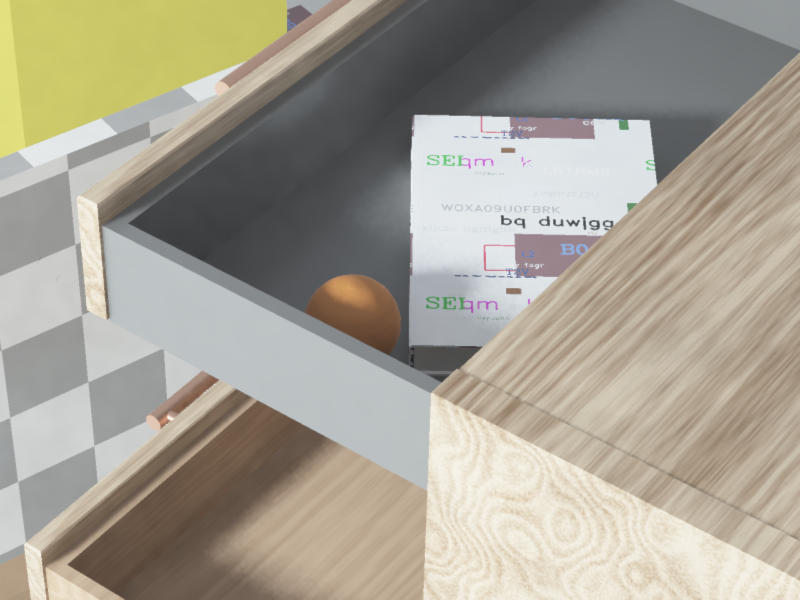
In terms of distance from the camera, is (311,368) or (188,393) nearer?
(311,368)

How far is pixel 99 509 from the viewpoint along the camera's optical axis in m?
1.223

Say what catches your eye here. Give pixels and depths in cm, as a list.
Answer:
- book (507, 218): 106.9 cm

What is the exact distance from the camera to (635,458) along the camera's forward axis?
855mm

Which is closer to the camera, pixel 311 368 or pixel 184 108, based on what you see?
pixel 311 368

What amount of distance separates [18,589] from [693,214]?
0.602 meters

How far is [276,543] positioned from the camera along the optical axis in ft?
4.230

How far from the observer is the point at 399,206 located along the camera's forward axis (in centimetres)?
110.4

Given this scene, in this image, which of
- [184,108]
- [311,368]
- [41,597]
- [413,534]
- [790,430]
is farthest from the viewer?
[184,108]

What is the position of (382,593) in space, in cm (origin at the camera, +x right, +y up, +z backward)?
(-1.0, -16.2, -126.2)

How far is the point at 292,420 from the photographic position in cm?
134.6

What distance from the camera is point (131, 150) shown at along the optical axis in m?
1.445

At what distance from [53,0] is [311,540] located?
1268 millimetres

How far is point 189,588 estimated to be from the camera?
1.262 metres

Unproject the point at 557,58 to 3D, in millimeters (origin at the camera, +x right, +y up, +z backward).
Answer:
(83, 127, -1202)

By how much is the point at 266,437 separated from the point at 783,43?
37.3cm

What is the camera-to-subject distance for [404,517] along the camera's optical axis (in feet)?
4.287

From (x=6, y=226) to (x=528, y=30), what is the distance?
1.249 feet
